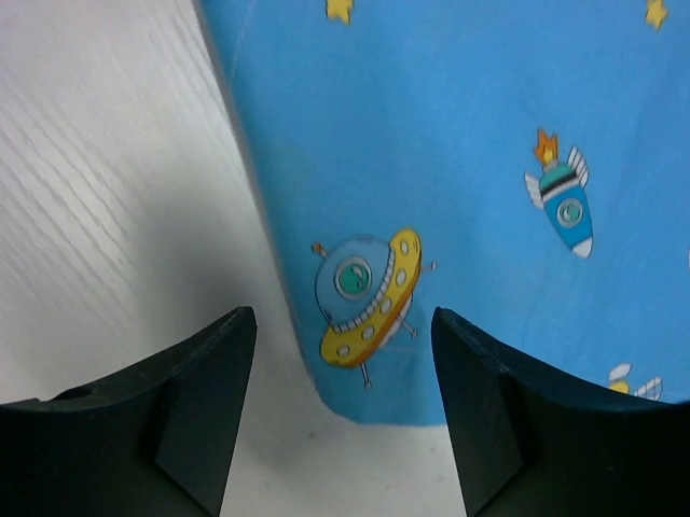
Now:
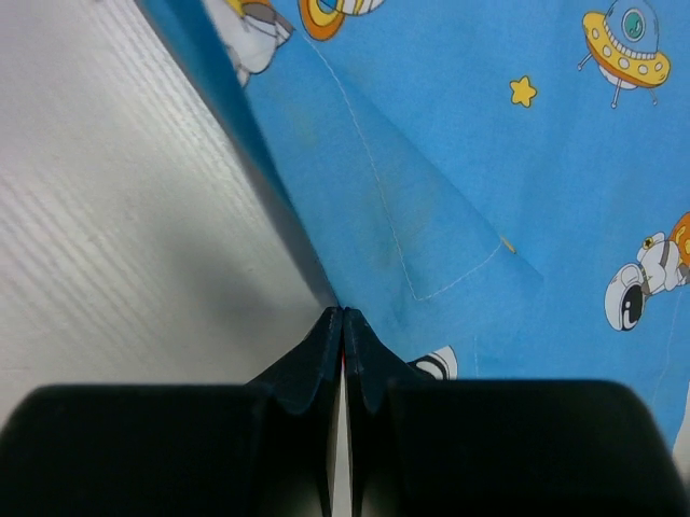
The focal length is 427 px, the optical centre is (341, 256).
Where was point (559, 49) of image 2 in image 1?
out of view
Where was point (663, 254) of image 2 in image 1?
out of view
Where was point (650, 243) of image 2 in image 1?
out of view
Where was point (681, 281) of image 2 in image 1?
out of view
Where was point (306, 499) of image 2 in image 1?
on the gripper
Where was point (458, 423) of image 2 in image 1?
on the gripper
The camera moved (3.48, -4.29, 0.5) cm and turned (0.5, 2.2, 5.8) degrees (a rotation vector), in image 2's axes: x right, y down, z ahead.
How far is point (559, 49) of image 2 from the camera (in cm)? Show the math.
In image 1: out of view, so can't triangulate
Depth ≈ 18.1 cm
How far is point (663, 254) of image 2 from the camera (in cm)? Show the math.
In image 1: out of view, so can't triangulate
Depth ≈ 22.9 cm
